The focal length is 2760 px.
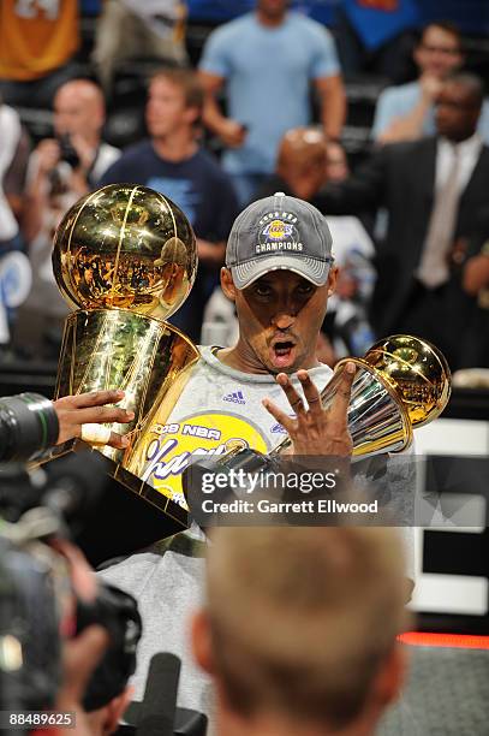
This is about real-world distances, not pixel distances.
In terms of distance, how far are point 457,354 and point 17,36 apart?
420 cm

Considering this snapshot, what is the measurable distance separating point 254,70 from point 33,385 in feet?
17.2

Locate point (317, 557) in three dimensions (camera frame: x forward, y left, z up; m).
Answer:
(3.39, -0.09, -0.23)

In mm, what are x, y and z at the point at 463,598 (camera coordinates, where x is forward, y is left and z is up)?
(10100, -801, -843)

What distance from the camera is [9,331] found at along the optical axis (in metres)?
13.3

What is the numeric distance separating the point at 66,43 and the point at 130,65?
594mm

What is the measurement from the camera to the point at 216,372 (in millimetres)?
6445

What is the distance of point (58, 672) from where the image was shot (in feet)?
11.4

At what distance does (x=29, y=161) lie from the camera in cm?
1466

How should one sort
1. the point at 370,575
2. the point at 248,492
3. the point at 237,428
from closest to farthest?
the point at 370,575
the point at 248,492
the point at 237,428

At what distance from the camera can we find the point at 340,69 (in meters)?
17.0

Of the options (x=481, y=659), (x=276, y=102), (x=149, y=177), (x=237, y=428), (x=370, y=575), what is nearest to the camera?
(x=370, y=575)

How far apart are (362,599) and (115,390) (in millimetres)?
2580

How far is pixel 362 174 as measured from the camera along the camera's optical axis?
45.1 ft

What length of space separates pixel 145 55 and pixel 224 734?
13.1 metres

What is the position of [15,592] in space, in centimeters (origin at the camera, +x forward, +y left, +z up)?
(340, 28, -28)

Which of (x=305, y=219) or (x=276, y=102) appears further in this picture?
(x=276, y=102)

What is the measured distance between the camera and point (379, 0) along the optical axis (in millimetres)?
17358

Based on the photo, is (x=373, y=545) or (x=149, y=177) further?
(x=149, y=177)

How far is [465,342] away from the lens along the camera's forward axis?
13611 millimetres

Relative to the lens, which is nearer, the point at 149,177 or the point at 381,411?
the point at 381,411

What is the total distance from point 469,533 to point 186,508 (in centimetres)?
465

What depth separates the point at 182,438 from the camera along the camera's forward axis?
6.05 metres
